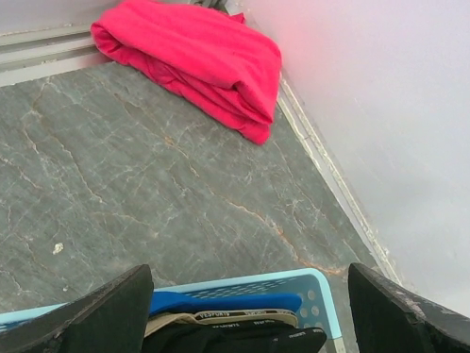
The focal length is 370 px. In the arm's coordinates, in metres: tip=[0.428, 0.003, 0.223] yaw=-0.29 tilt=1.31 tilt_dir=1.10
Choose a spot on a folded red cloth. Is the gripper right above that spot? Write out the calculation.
Folded red cloth: pixel (193, 52)
Spot straight below the gripper: (163, 306)
Error right in the image: about 0.031 m
Error up in the image: about 0.273 m
Image right, in the arm's axes = (cos(yaw), sin(yaw)) = (cos(-0.29), sin(-0.29)) = (0.958, -0.286)
Image up, in the arm's axes = (-sin(yaw), cos(yaw)) = (0.286, 0.958)
Move = error right * image right + error up * image up = 0.031 * (0.958, -0.286) + 0.273 * (0.286, 0.958) = (0.108, 0.253) m
New position = tip + move = (0.428, 0.003) + (0.108, 0.253) = (0.536, 0.256) m
Distance to move = sqrt(0.108^2 + 0.253^2) = 0.275 m
Lined up (within 0.02 m)? 0.275 >= 0.02, so no
